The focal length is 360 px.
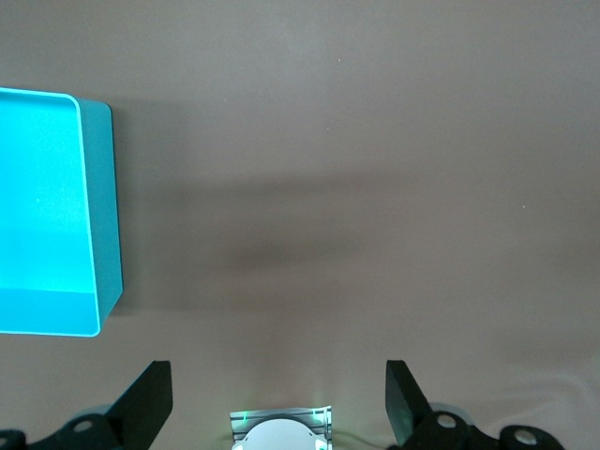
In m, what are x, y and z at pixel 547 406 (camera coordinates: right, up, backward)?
(0.496, -0.360, -0.732)

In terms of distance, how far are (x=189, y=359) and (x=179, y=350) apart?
1.04 inches

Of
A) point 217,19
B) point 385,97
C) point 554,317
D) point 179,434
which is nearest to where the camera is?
point 217,19

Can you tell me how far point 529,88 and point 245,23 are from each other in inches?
16.31

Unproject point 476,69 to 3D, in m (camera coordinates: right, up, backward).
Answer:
(0.247, 0.226, -0.512)

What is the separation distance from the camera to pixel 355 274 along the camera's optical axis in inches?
24.02

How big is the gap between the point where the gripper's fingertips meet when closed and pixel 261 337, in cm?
50.0

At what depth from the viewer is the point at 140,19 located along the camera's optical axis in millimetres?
472

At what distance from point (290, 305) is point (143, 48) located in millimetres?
442

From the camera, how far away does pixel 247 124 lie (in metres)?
0.522

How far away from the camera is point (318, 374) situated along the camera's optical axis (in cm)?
67.7

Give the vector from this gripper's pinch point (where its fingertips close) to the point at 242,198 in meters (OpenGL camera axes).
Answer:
(-0.082, 0.109, -0.393)

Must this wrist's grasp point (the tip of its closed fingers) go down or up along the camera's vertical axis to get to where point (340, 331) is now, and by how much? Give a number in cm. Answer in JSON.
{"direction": "down", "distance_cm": 12.0}

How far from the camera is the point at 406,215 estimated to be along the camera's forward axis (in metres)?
0.580

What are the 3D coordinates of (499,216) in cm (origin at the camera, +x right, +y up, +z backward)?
(31.9, 2.1, -58.8)

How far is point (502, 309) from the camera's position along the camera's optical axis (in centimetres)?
64.8

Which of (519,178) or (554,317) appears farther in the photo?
(554,317)

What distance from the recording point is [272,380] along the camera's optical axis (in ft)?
2.220

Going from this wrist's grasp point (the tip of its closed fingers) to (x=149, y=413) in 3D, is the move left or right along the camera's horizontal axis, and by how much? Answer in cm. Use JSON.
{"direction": "left", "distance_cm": 4.5}

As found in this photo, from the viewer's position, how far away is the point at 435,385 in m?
0.699

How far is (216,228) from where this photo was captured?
57.1 centimetres

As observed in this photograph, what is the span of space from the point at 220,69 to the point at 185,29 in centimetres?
6.6

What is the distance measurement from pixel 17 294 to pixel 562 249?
0.899m

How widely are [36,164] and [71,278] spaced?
0.608 ft

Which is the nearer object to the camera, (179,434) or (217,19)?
(217,19)

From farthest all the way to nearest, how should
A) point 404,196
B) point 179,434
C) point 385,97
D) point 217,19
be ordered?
point 179,434 > point 404,196 > point 385,97 > point 217,19
